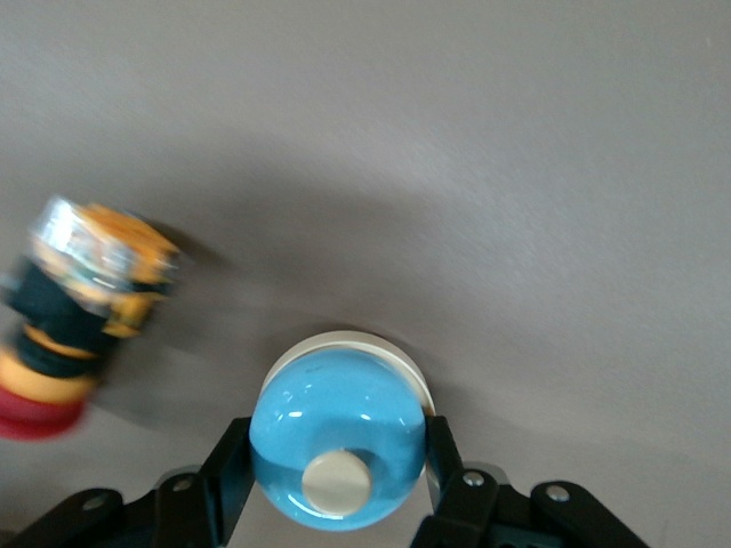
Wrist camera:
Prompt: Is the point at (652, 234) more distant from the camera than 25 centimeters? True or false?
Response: false

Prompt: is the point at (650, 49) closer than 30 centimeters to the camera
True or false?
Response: true

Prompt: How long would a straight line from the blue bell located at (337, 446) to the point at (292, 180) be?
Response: My estimate is 9.3 centimeters.

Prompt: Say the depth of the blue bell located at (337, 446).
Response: The camera is 12.4 centimeters from the blue bell located at (337, 446).

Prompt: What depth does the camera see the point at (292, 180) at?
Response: The depth is 16.1 centimeters.

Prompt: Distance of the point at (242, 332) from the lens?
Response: 16.9 centimeters.

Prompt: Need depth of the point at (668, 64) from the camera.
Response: Around 15.4 centimeters.

